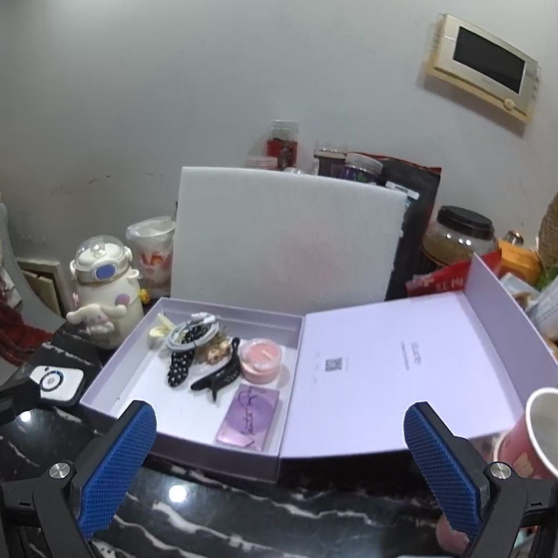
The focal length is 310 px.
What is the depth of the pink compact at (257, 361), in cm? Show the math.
Actual size ≈ 5.2 cm
Edges: (241, 361), (281, 361)
Size in pixels = 281 - 241 = 40 px
Depth = focal length × actual size / size in pixels = 310 × 5.2 / 40 = 40.3 cm
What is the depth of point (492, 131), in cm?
43.5
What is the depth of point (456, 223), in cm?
46.3
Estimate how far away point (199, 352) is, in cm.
41.1
